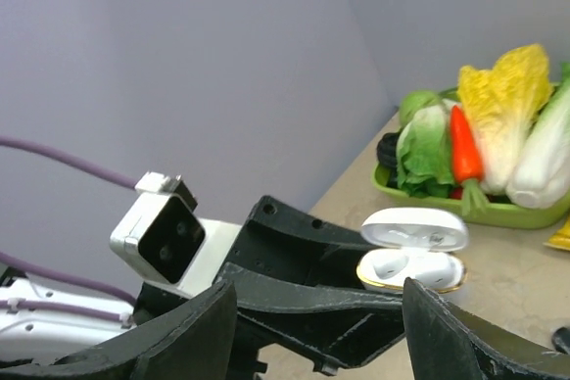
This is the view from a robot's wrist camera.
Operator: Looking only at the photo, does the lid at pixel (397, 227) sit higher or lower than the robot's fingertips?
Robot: Higher.
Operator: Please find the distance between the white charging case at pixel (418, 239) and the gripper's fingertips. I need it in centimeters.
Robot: Roughly 6.7 cm.
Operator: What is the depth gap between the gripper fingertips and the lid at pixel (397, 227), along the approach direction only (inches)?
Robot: Roughly 1.7 in.
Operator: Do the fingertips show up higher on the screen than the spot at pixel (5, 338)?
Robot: Yes.
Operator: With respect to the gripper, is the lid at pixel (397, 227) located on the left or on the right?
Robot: Right.
